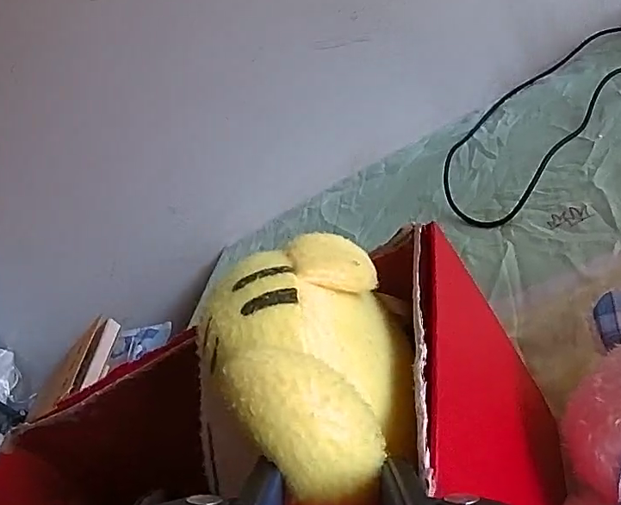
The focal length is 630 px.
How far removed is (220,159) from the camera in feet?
2.34

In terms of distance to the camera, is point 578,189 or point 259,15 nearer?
point 578,189

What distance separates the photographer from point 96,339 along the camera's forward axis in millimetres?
711

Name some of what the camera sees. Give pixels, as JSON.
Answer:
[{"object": "red cardboard box", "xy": [472, 377]}]

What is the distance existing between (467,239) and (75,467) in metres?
0.31

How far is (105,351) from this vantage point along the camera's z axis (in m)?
0.70

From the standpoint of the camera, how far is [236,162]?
714mm

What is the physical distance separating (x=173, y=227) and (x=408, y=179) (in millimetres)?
312

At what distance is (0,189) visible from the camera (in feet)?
2.53

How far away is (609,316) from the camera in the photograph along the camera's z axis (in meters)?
0.27

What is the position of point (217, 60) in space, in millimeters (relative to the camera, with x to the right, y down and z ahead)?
(-97, -201, 651)

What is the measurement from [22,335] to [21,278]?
11.3cm

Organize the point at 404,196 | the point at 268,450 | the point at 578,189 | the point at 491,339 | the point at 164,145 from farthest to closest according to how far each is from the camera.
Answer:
the point at 164,145
the point at 404,196
the point at 578,189
the point at 491,339
the point at 268,450

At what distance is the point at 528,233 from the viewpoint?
16.60 inches

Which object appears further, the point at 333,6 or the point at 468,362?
the point at 333,6

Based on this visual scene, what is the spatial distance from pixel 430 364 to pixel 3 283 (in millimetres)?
837

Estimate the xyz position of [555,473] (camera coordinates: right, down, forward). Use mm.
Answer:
(97, 87, 233)

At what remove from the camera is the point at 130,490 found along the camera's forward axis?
13.92 inches
